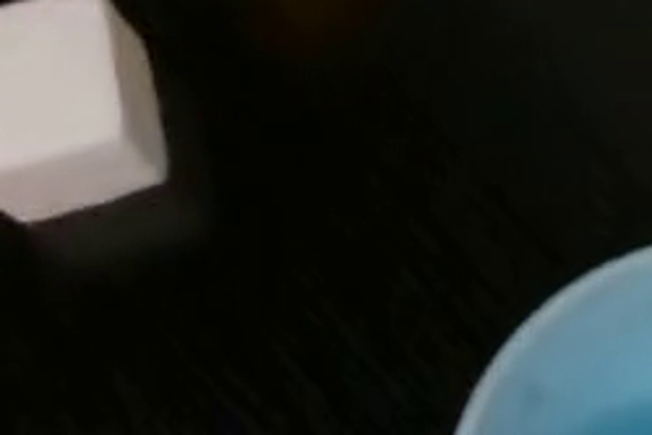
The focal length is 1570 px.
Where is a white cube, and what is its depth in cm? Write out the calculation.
Position in the image: (53, 110)
Edges: (25, 2), (74, 209)
Apparent size = sqrt((74 - 25)**2 + (209 - 2)**2) = 213 px
Real size ~ 4.6 cm
Depth = focal length * real size / apparent size = 1570 * 4.6 / 213 = 33.9 cm
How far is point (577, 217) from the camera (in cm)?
32.5
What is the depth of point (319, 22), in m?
0.349
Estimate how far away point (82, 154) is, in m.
0.333
